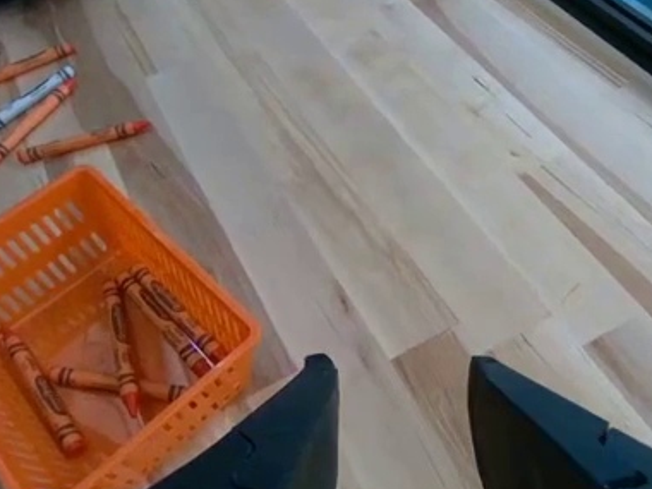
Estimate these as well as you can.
Question: What is the grey crayon near (14,110)'s position relative to the fingertips, in the tool frame? No need to be exact. Write numbers in words.
Answer: Left: twenty-six centimetres; up: three centimetres; forward: thirty-three centimetres.

Question: Need depth of the orange basket near (18,278) from the camera. No need to be exact. Write numbers in words.
Answer: Thirty centimetres.

Question: Does aligning the hand with the orange basket near (18,278) involve moving right?
Answer: Nope.

